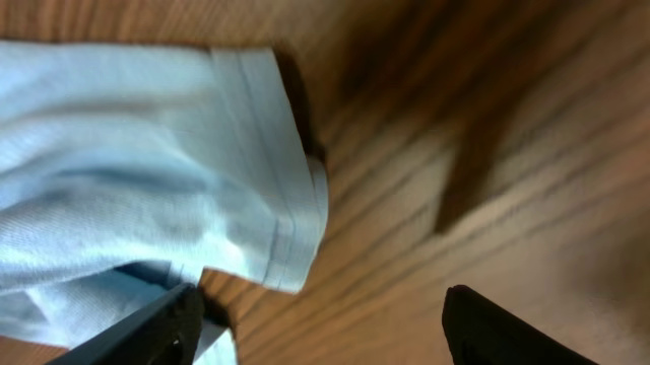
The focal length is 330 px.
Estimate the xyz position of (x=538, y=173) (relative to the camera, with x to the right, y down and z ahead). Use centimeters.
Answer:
(6.0, -0.2, 9.1)

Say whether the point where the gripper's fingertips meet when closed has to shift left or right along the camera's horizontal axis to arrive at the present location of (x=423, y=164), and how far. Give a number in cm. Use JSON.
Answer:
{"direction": "right", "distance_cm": 3.0}

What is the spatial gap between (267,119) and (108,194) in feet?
0.217

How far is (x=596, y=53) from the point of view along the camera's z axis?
2.88 inches

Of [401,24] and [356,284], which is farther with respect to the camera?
[356,284]

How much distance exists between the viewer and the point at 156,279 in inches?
5.90

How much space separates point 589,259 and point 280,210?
10.0 centimetres

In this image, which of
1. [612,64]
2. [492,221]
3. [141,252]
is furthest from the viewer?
[141,252]

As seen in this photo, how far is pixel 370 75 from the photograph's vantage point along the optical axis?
0.283 ft

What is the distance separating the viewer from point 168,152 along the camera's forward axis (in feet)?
0.363

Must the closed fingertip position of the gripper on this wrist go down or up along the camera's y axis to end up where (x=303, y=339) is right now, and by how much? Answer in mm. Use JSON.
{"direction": "down", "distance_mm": 41}

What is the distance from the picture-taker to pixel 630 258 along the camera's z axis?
9.8 centimetres

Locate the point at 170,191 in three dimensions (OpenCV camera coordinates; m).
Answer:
(-0.054, 0.004, 0.116)

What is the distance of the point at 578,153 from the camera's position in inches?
3.37

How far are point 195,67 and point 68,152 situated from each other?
63 mm

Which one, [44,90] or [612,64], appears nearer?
[612,64]

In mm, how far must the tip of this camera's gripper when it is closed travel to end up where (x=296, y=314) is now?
61

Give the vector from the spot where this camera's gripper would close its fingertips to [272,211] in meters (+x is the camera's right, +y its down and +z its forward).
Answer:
(-0.017, -0.024, 0.021)

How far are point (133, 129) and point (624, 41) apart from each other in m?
0.134

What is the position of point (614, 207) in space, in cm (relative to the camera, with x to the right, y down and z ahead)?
(8.2, 0.7, 9.1)

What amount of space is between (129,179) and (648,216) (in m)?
0.161

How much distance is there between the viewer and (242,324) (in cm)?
16.3

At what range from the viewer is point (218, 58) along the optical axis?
0.091 metres

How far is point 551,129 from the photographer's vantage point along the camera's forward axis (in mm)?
84

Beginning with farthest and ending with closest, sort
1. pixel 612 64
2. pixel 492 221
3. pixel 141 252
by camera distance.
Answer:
pixel 141 252, pixel 492 221, pixel 612 64

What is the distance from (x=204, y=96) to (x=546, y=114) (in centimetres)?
9.4
